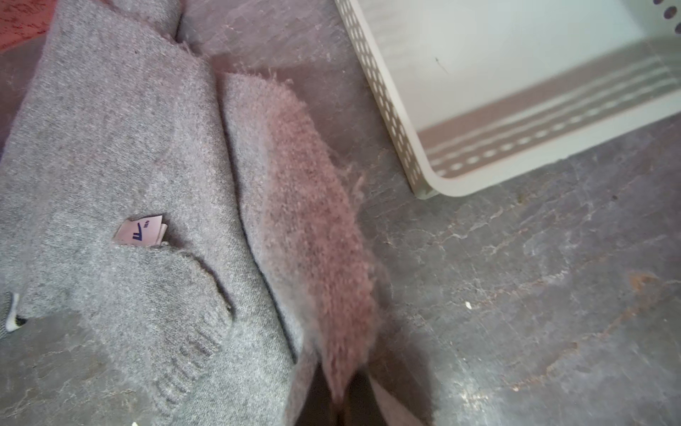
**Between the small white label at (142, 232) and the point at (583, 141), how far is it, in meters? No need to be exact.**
Approximately 0.32 m.

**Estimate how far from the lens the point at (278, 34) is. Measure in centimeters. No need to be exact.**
Maybe 27 cm.

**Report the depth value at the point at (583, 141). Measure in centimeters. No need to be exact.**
Around 13 cm.

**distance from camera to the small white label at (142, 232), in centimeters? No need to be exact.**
Roughly 21 cm from the viewpoint.

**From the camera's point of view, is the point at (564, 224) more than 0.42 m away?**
no

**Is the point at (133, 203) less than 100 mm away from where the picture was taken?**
no

